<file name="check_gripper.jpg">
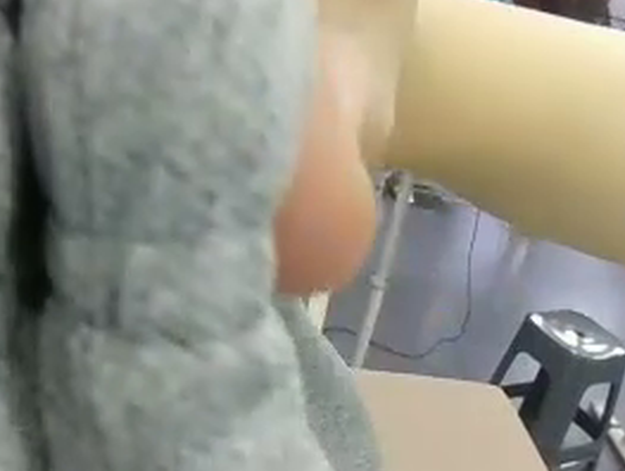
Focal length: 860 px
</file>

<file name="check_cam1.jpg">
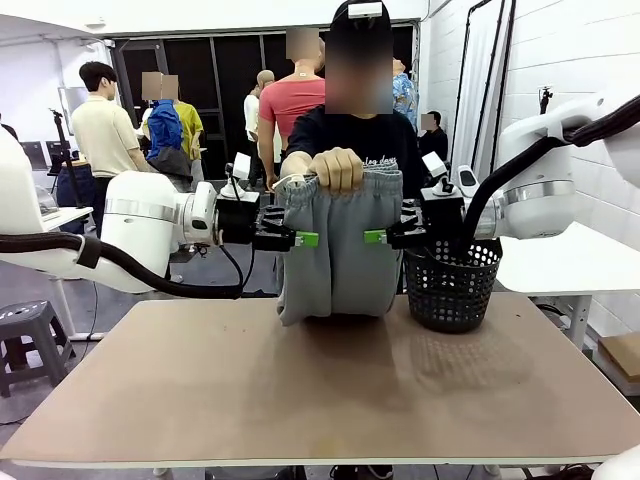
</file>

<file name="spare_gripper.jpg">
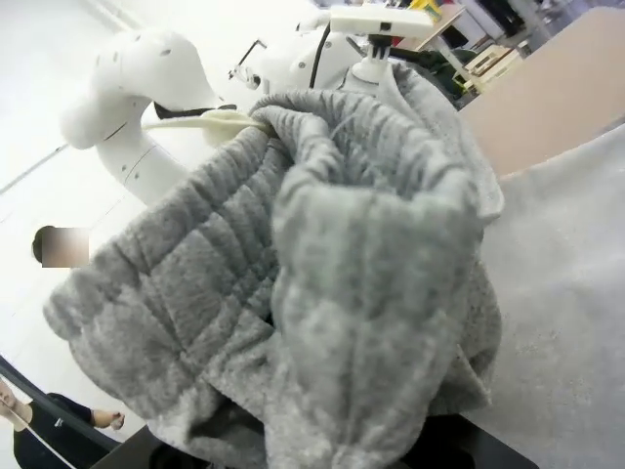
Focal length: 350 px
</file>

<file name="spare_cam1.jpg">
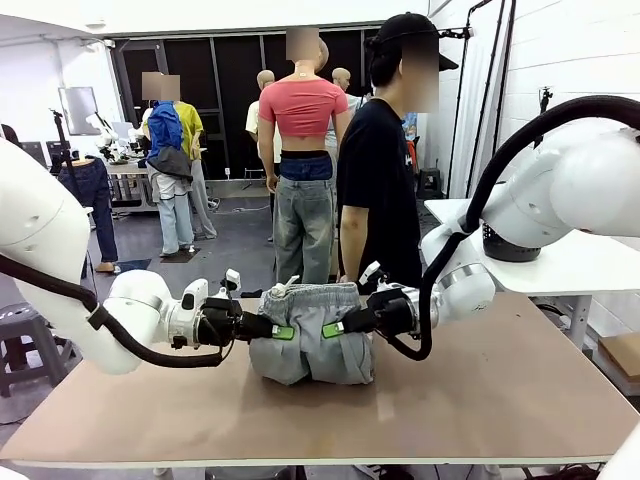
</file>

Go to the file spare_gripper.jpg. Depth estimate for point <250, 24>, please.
336 cm.
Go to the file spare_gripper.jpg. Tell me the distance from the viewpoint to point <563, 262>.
23 cm.
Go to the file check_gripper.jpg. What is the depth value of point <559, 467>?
240 cm.
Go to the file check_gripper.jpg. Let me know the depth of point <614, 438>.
256 cm.
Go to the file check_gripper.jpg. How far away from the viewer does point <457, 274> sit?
355 cm.
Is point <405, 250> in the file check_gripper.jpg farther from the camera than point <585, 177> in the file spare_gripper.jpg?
Yes.
